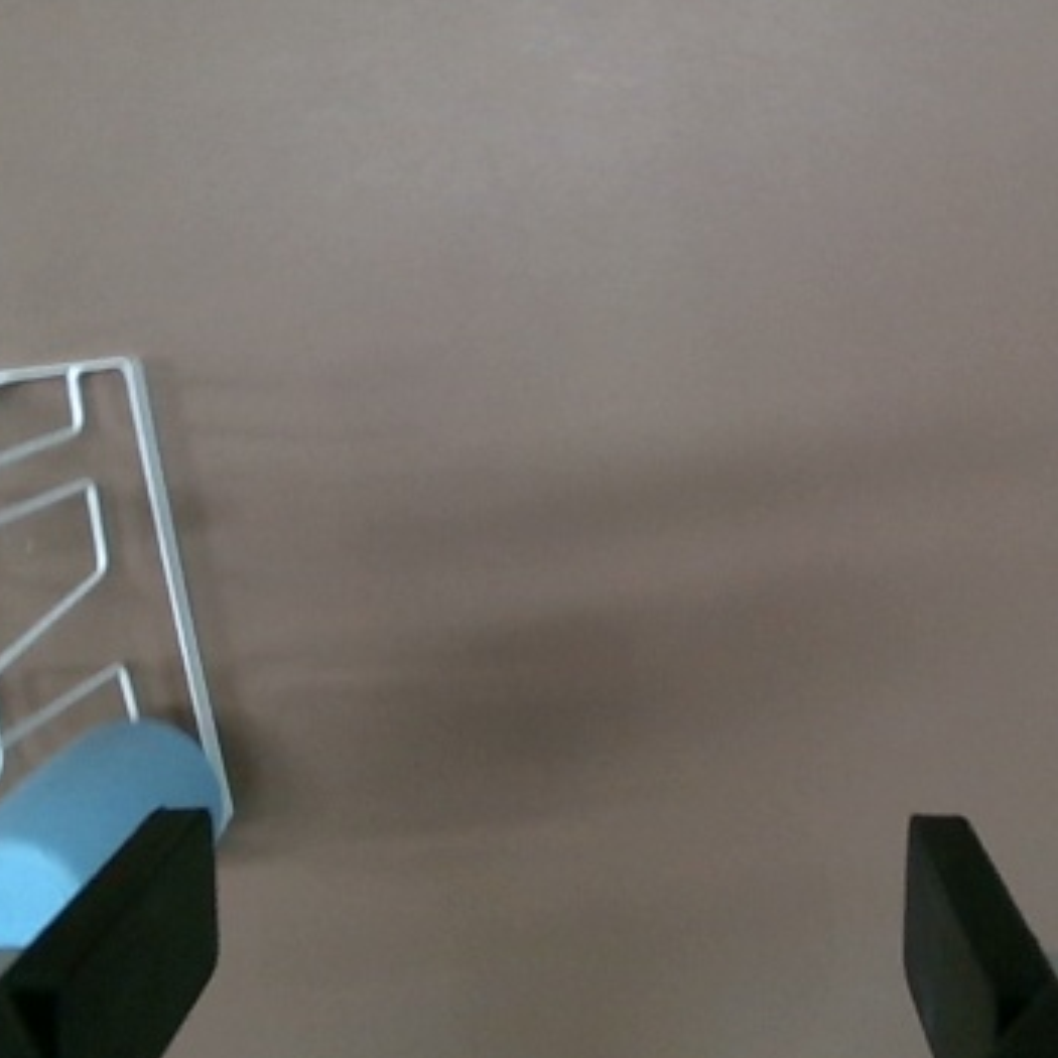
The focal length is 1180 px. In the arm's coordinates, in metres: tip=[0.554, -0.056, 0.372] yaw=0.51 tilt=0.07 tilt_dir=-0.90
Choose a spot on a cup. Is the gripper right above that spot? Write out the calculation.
Cup: pixel (68, 860)
Where the gripper would land: (609, 398)
Error right in the picture: about -0.189 m
Error up in the picture: about -0.134 m
Picture right, in the arm's axes = (cos(yaw), sin(yaw)) = (cos(0.51), sin(0.51)) = (0.873, 0.488)
Picture up, in the arm's axes = (-sin(yaw), cos(yaw)) = (-0.488, 0.873)
Move = error right * picture right + error up * picture up = -0.189 * (0.873, 0.488) + (-0.134) * (-0.488, 0.873) = (-0.100, -0.209) m
Target = tip + move = (0.554, -0.056) + (-0.100, -0.209) = (0.454, -0.265) m
Distance to move = sqrt((-0.100)^2 + (-0.209)^2) = 0.232 m
Lined up (within 0.02 m)? 0.232 >= 0.02, so no
